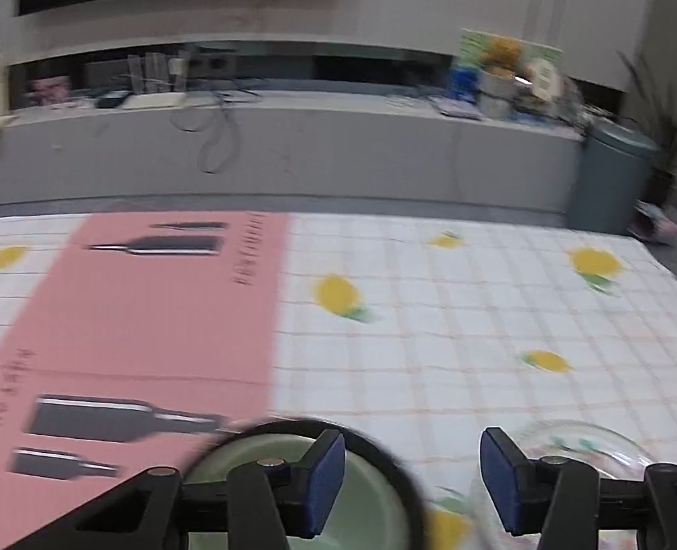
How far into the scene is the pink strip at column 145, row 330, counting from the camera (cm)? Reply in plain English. The camera is separated from the pink strip at column 145, row 330 by 45.2 centimeters.
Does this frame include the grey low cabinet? yes
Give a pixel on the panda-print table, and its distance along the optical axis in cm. I don't see any panda-print table in this image.
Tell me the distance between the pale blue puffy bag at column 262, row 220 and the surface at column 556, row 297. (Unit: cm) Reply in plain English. I can't tell, because I don't see any pale blue puffy bag.
